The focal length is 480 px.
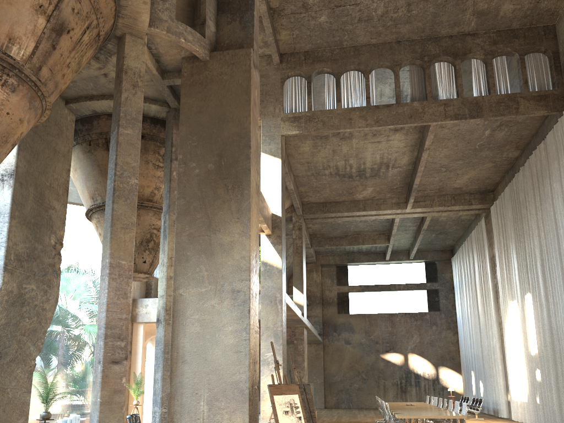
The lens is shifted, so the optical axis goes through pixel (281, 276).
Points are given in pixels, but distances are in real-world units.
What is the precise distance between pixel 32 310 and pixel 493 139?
48.2 feet

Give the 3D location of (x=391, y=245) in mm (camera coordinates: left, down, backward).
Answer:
(-5968, -1724, -26421)

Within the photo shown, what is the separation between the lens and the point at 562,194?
1341 cm

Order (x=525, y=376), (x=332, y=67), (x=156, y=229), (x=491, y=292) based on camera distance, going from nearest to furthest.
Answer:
(x=156, y=229), (x=332, y=67), (x=525, y=376), (x=491, y=292)

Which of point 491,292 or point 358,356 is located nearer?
point 491,292

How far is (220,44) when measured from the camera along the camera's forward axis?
758 centimetres

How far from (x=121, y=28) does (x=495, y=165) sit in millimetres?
15190

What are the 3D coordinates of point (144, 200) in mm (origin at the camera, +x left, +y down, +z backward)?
(2628, -1451, -9219)

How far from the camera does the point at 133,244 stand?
247 inches

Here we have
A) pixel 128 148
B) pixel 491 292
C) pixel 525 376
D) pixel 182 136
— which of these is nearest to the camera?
pixel 128 148

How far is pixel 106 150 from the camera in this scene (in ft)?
29.3

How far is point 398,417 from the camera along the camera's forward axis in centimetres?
1158

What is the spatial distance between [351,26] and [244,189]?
31.6ft

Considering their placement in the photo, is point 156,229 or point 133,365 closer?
point 156,229

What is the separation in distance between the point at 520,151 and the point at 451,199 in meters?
4.14

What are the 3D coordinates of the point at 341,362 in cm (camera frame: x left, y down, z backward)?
(-358, 518, -2924)

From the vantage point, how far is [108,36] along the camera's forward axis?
22.3 feet

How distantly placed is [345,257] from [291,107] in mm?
16214

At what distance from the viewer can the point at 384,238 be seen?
1035 inches

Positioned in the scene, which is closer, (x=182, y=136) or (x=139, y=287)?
(x=182, y=136)

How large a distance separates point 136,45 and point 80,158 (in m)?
3.12

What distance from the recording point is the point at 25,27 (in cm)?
512

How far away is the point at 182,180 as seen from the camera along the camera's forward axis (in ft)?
22.9
